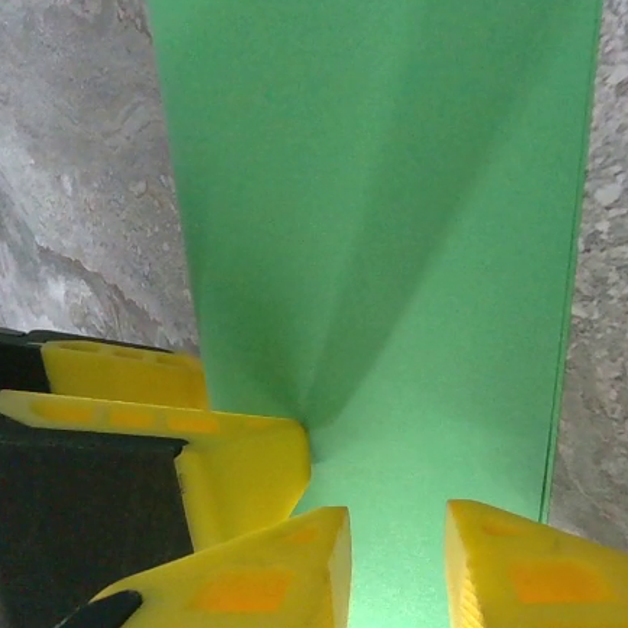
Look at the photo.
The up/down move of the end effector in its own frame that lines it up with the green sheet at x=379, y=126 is 60 mm up.
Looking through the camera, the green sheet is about 100 mm away.
